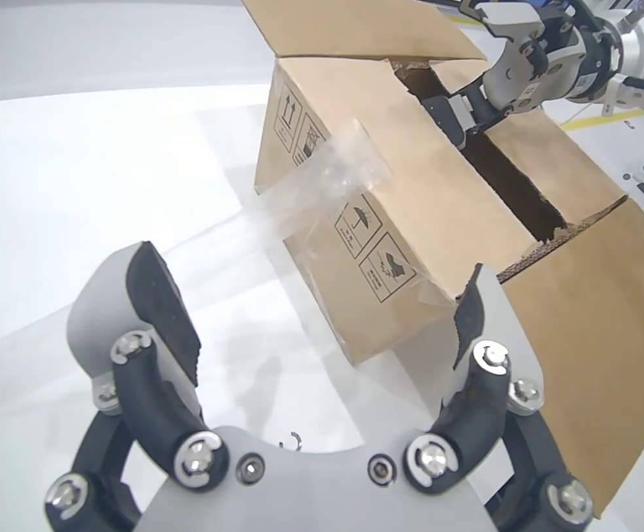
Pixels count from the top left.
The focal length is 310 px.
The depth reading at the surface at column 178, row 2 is 1609 millimeters.
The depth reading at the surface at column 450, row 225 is 208 millimeters.
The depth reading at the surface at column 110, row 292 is 81 millimeters.
